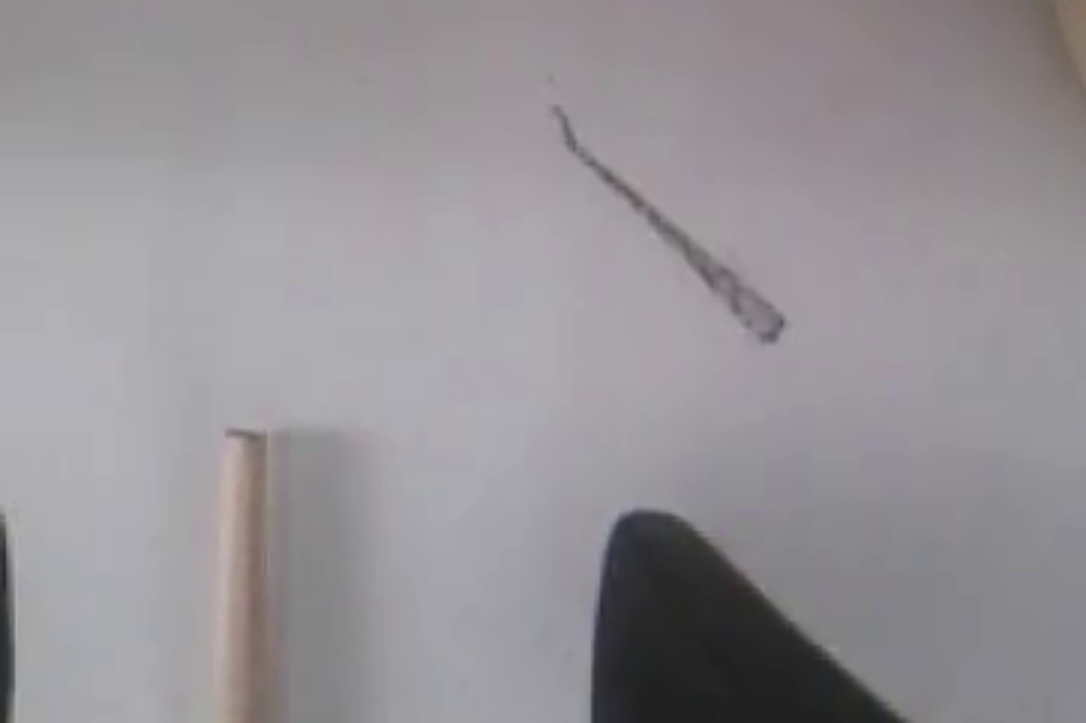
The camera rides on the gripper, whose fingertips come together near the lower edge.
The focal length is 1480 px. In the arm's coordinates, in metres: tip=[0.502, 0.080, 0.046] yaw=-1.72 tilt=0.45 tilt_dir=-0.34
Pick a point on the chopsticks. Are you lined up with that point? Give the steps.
Chopsticks: pixel (238, 721)
Spot straight below the gripper: (276, 605)
Gap right in the image ≈ -0.004 m
Gap up in the image ≈ -0.013 m
Image right, in the arm's axes = (cos(yaw), sin(yaw)) = (cos(-1.72), sin(-1.72)) = (-0.149, -0.989)
Image up, in the arm's axes = (-sin(yaw), cos(yaw)) = (0.989, -0.149)
Move = gap right × image right + gap up × image up = -0.004 × (-0.149, -0.989) + (-0.013) × (0.989, -0.149) = (-0.012, 0.006) m
Target = tip + move = (0.502, 0.080) + (-0.012, 0.006) = (0.490, 0.086) m
Length of the move = √((-0.012)² + 0.006²) = 0.013 m
Lined up (within 0.02 m)? 0.013 < 0.02, so yes
